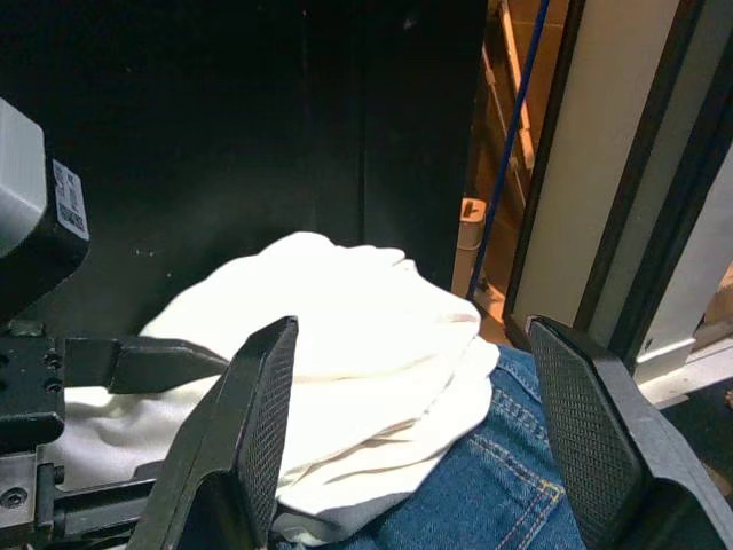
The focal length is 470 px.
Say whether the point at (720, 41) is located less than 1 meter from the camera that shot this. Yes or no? Yes
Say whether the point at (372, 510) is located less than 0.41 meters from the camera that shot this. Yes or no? Yes
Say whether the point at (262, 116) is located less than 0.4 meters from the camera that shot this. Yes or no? Yes
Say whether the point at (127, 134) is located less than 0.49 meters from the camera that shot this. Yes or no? Yes
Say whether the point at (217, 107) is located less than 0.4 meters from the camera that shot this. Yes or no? Yes
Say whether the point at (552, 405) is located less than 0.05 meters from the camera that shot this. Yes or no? No
